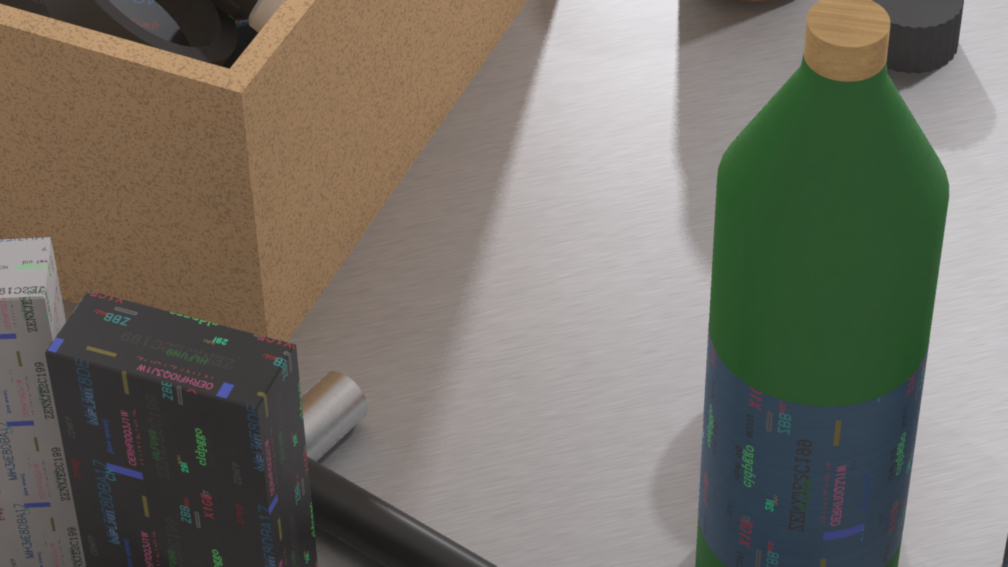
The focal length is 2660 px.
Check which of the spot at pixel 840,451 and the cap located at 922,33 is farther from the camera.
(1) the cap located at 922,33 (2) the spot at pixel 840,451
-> 1
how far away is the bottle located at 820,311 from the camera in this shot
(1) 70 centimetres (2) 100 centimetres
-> 2
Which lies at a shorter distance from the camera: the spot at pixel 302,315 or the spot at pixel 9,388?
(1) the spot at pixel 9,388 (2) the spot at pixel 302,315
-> 1
